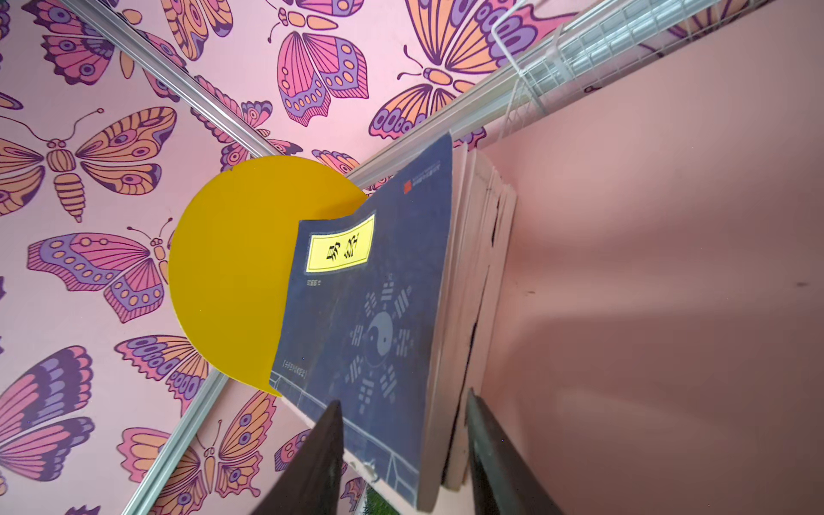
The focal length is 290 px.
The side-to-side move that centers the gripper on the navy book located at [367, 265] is 1.9 cm to the left.
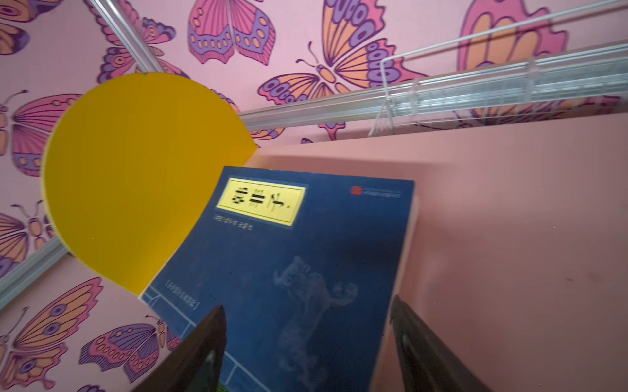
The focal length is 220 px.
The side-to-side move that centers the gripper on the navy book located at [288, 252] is 1.1 cm to the left.
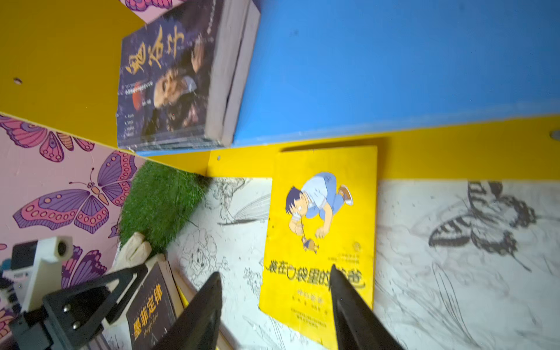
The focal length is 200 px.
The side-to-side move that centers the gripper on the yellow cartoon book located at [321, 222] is 6.1 cm to the right.
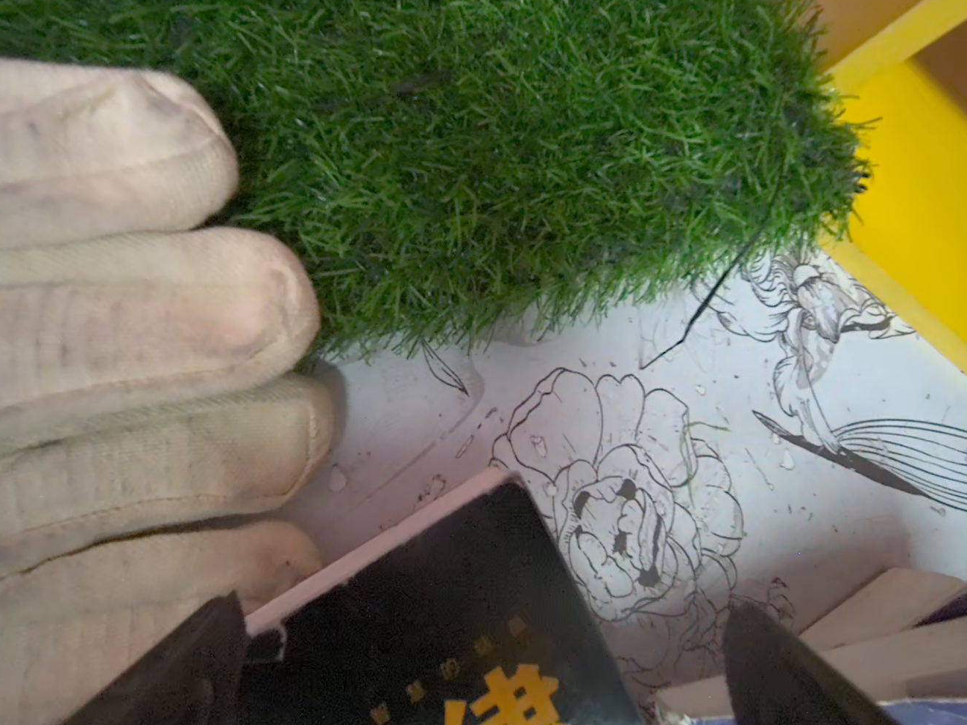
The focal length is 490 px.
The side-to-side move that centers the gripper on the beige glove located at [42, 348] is 9.0 cm to the left.
